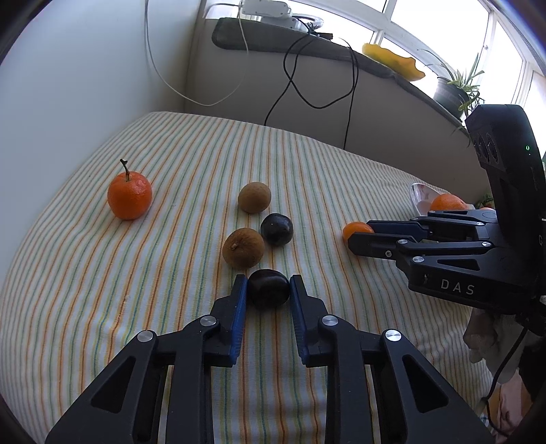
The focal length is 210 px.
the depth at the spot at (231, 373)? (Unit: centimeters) I'd estimate 8.8cm.
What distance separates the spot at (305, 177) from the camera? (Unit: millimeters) Looks like 222mm.
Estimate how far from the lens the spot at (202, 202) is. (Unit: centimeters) The camera is 16.4cm from the spot at (202, 202).
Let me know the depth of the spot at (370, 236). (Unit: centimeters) Its depth is about 14.0cm.
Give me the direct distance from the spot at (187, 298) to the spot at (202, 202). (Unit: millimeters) About 82mm.
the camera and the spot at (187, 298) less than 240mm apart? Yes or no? yes
